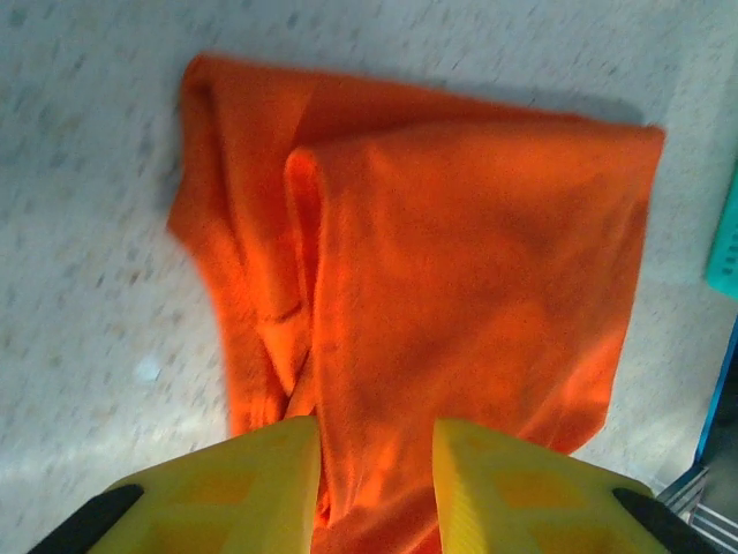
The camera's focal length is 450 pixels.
Query: How much does the wrist need to advance for the fingertips to be even with the orange cloth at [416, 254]? No need to be exact.
Result: 9 cm.
Query: Is the orange cloth found on the right side of the jaws from the camera's view?
Result: Yes.
